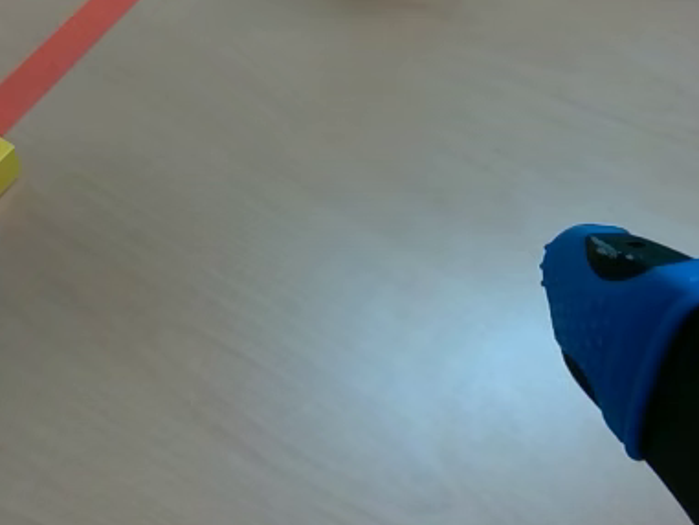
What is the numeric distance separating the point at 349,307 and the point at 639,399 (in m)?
0.219

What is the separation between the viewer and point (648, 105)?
15.20 inches

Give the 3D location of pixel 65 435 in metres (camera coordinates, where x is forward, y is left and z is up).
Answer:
(0.268, 0.107, -0.065)

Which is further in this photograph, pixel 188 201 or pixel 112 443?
pixel 188 201

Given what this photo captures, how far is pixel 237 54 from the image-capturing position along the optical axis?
356 millimetres

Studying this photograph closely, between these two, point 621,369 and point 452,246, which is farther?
point 452,246

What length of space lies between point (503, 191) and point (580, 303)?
0.827 ft

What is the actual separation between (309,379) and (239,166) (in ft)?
0.342

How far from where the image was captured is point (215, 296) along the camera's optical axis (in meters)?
0.301

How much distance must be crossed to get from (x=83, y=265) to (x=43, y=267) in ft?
0.054

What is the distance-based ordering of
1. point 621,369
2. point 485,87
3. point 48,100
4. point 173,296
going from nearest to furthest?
point 621,369 < point 173,296 < point 48,100 < point 485,87

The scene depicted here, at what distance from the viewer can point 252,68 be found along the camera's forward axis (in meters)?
0.354

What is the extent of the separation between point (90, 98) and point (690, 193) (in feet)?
0.981

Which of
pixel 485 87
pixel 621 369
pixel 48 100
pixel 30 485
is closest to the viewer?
pixel 621 369

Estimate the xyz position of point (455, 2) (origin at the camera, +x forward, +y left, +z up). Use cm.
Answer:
(39.5, -5.9, 14.4)

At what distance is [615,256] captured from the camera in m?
0.095

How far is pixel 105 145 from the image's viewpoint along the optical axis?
322 mm

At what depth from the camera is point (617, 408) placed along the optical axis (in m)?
0.097

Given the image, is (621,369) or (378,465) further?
(378,465)

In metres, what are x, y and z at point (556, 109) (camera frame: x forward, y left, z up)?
(0.374, -0.107, 0.080)

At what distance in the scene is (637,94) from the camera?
38.8 cm

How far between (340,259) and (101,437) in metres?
0.122

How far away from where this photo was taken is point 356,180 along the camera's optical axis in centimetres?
33.7
